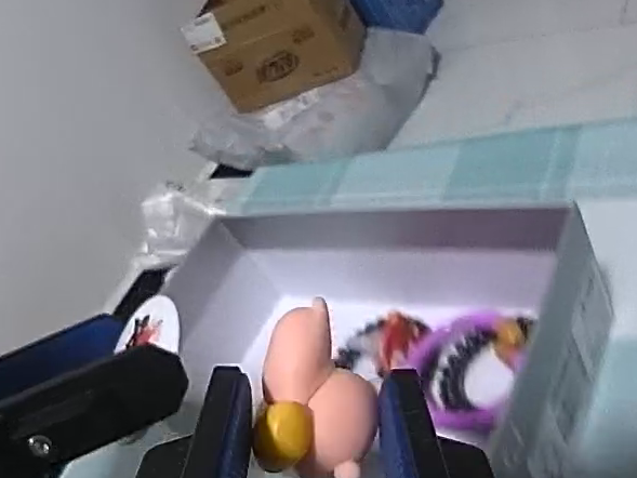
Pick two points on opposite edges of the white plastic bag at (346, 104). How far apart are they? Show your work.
Physical span ≈ 43.6 cm
Edge pixels: (236, 167), (436, 54)
Span in pixels = sqrt((436 - 236)^2 + (167 - 54)^2) = 230 px
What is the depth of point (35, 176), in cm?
103.7
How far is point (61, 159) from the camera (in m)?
1.074
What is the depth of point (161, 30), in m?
1.226
